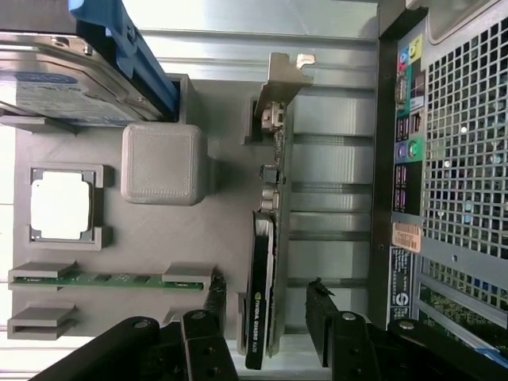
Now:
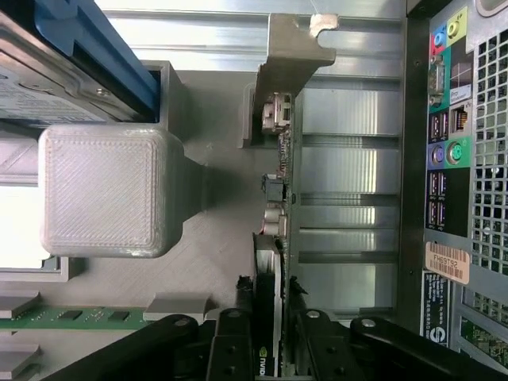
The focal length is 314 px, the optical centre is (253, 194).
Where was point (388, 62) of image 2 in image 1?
[365, 74]
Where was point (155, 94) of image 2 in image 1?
[176, 99]
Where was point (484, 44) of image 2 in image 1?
[432, 65]
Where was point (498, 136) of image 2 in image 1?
[440, 136]
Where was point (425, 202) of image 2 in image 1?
[392, 189]
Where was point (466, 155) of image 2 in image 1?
[420, 151]
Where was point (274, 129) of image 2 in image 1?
[271, 129]
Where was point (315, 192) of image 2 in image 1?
[304, 182]
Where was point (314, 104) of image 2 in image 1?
[303, 108]
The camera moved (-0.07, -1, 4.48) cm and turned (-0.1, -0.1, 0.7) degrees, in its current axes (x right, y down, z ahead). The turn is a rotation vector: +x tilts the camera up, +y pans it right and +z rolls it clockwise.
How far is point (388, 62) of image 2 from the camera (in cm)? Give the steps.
In image 1: (365, 74)
Lens distortion: small
With the camera's turn undone = (365, 74) rotated by (0.1, 0.1, -0.7) degrees = (364, 72)
Shift in x = 364 - 388 = -24 px
Pixels from centre = 364 - 253 = 111 px
Depth = (focal length · move right - pixels from centre · move ahead) / shift = (314 · (-0.07) - 111 · 4.48) / (-24) = (-21.98 - 497.28) / (-24) = -519.26 / (-24) = 21.6 cm
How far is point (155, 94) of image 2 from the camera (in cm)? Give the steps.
In image 1: (176, 99)
Lens distortion: small
With the camera's turn undone = (176, 99) rotated by (0.1, 0.1, -0.7) degrees = (175, 99)
Shift in x = 175 - 155 = 20 px
Pixels from centre = 175 - 253 = -78 px
Depth = (focal length · move right - pixels from centre · move ahead) / shift = (314 · (-0.07) - (-78) · 4.48) / 20 = (-21.98 - (-349.44)) / 20 = 327.46 / 20 = 16.4 cm
